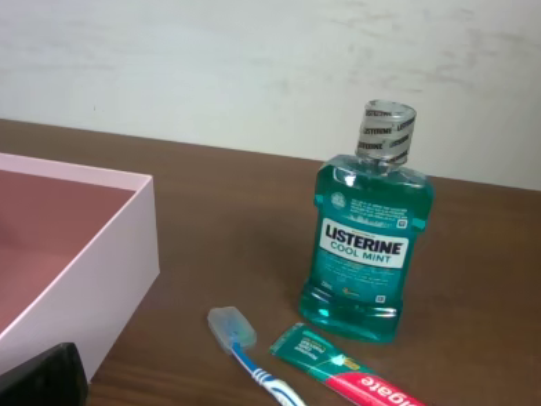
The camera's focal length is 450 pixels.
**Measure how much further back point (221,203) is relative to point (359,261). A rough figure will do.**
21 cm

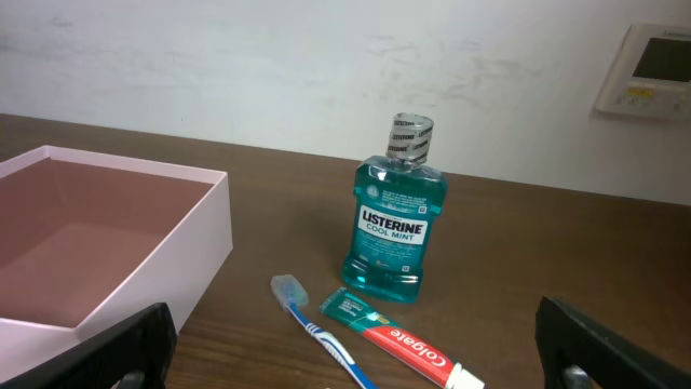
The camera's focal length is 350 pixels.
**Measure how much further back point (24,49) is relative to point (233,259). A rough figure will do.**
23 cm

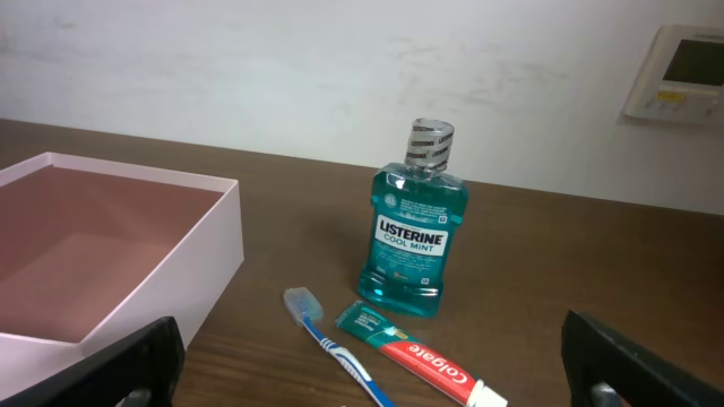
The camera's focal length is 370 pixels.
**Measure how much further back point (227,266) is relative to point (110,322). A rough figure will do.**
15 cm

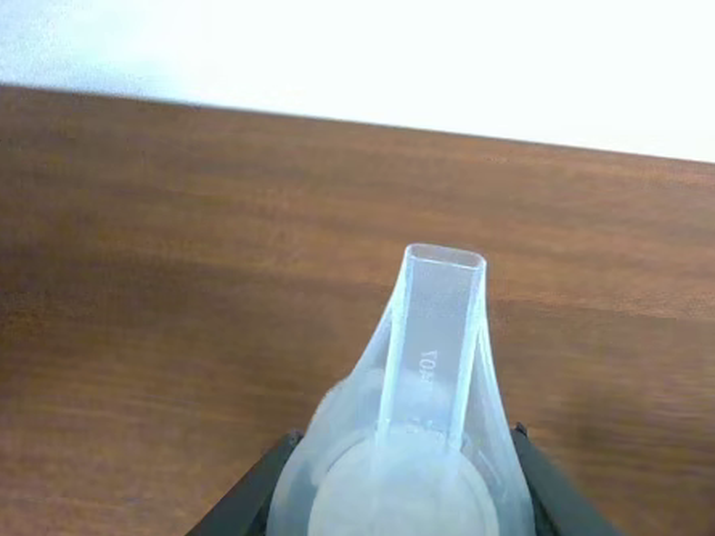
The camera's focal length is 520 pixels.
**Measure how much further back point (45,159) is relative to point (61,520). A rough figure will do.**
14 cm

